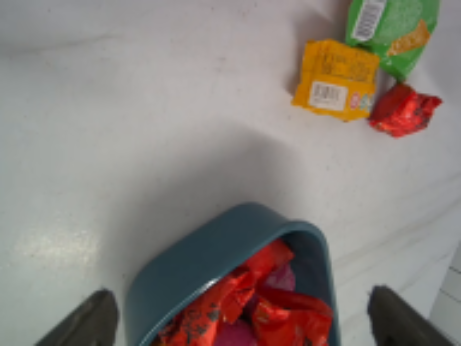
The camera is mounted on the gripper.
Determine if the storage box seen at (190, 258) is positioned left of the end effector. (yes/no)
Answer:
Yes
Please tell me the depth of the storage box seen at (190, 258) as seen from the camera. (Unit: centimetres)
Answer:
About 18.4 centimeters
